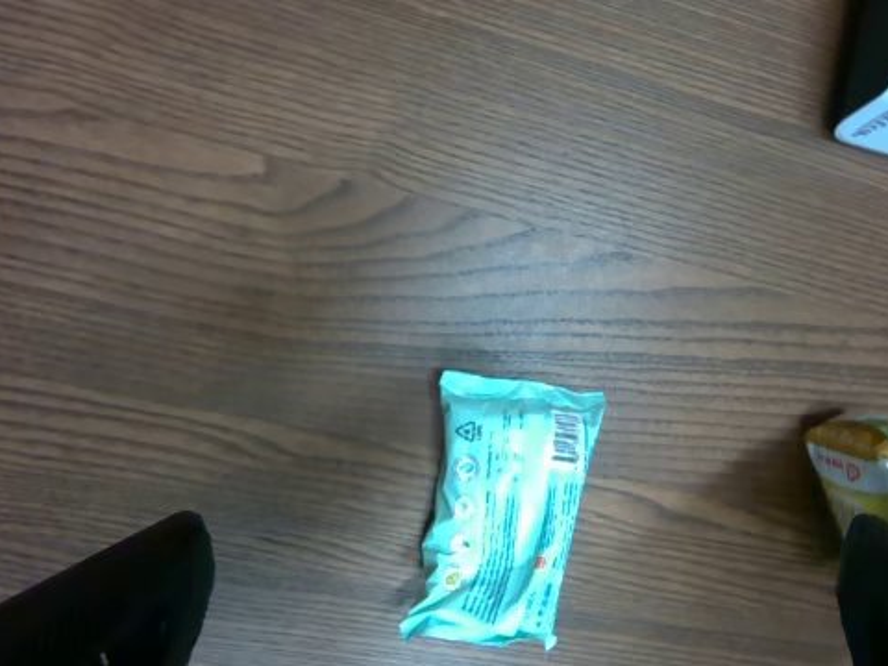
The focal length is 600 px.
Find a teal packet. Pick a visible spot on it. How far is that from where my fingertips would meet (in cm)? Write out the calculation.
Where the fingertips would meet: pixel (512, 547), depth ≈ 9.5 cm
Teal packet: pixel (520, 424), depth ≈ 28.7 cm
Ahead = object depth − fingertip depth = 28.7 − 9.5 = 19.2 cm
Right of the fingertips ≈ 0.2 cm
Down from the fingertips ≈ 0.9 cm
Distance = √(ahead² + right² + down²) = √(19.2² + 0.2² + 0.9²) = 19.2 cm
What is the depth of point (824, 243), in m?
0.339
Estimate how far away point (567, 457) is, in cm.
28.7
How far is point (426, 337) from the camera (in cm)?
29.9
